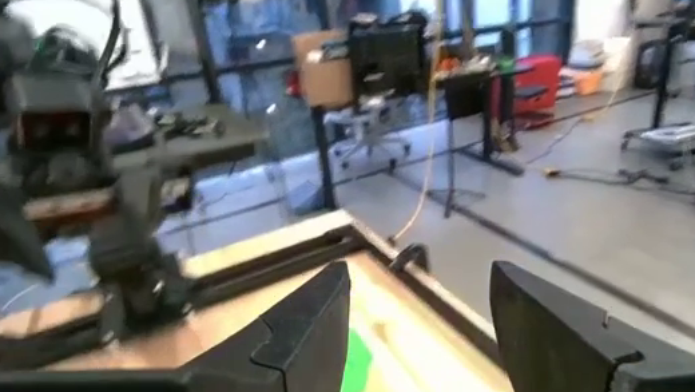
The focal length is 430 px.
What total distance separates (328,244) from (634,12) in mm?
5145

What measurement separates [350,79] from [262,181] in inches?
57.44

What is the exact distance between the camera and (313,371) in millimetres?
71

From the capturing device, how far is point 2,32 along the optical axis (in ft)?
1.130

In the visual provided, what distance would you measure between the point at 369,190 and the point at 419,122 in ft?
3.772

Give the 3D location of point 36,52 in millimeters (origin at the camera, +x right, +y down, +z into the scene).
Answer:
(-243, -112, 361)

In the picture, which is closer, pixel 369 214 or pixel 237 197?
pixel 369 214

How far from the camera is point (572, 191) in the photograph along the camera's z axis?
9.157 feet

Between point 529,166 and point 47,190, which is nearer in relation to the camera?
point 47,190

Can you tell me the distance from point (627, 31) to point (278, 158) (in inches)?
160.83

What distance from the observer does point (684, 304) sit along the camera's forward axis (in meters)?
1.712

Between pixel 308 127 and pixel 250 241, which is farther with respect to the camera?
pixel 308 127

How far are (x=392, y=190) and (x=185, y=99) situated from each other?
5.571 ft

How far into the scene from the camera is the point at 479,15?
4297 millimetres

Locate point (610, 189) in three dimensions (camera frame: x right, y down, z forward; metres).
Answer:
(1.768, -0.046, 2.761)

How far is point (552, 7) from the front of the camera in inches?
179.60

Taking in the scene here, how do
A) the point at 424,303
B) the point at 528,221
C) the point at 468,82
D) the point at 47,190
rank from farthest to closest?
the point at 468,82
the point at 528,221
the point at 424,303
the point at 47,190

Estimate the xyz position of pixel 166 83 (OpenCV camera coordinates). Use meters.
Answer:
(-1.288, -0.802, 3.218)

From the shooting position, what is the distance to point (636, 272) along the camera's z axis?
1.948m

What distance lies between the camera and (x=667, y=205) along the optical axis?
2483 millimetres

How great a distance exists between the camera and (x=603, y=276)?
6.398 feet

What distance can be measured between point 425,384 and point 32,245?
16.31 inches

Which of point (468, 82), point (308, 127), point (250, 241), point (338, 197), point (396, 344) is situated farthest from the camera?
point (308, 127)
